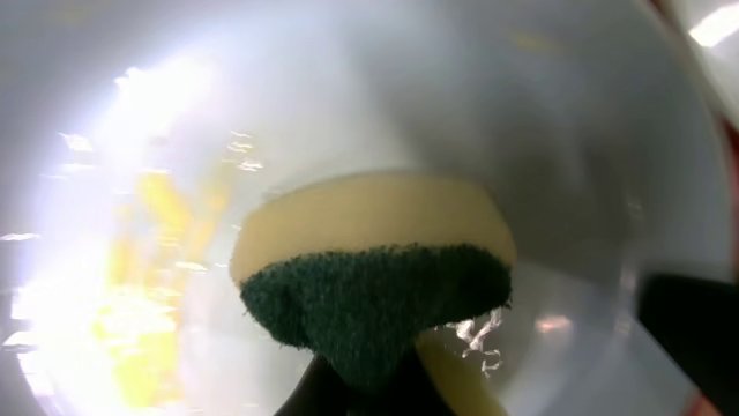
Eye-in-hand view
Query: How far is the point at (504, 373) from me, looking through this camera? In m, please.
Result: 0.109 meters
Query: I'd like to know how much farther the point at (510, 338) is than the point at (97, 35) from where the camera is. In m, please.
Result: 0.034 meters
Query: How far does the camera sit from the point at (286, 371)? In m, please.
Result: 0.103 meters
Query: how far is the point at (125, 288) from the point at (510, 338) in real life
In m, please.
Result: 0.102 meters
